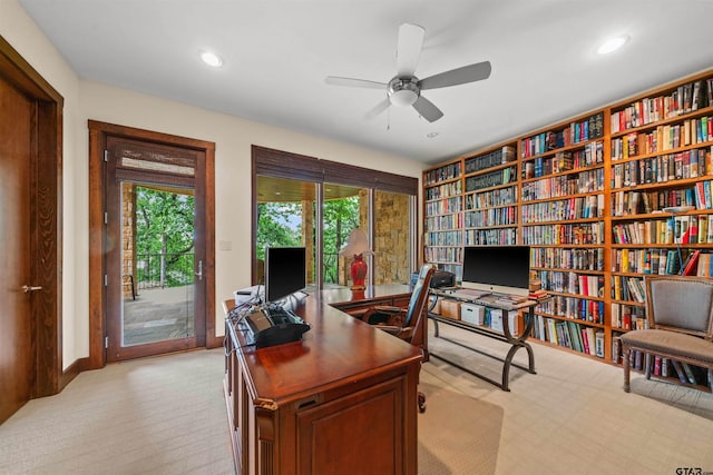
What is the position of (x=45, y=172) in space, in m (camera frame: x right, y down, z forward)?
(-2.56, -0.53, 2.18)

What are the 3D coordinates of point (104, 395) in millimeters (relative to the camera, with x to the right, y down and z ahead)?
(-2038, 1278, 2141)

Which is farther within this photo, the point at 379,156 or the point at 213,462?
the point at 379,156

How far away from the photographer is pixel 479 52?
2170mm

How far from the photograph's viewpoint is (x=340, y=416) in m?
0.95

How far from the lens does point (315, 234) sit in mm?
4023

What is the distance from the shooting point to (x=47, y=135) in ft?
7.21

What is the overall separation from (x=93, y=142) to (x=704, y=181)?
223 inches

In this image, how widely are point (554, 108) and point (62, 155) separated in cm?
495

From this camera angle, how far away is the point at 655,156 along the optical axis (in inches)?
103

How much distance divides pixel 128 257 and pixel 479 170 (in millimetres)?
4755

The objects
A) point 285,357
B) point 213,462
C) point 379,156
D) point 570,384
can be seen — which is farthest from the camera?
point 379,156

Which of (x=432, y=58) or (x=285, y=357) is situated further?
(x=432, y=58)

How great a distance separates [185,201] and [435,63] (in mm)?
2991

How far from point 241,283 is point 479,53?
342 centimetres

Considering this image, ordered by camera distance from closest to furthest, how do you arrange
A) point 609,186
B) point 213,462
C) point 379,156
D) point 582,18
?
point 213,462 → point 582,18 → point 609,186 → point 379,156

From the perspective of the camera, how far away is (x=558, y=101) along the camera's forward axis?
2930 mm

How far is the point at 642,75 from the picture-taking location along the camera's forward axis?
245 centimetres

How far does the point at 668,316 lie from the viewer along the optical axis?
2.35 metres

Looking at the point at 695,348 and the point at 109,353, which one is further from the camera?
the point at 109,353

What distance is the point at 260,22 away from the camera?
6.25 feet

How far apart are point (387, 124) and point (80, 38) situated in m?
2.94

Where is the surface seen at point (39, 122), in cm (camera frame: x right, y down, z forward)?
(-261, -94, 218)
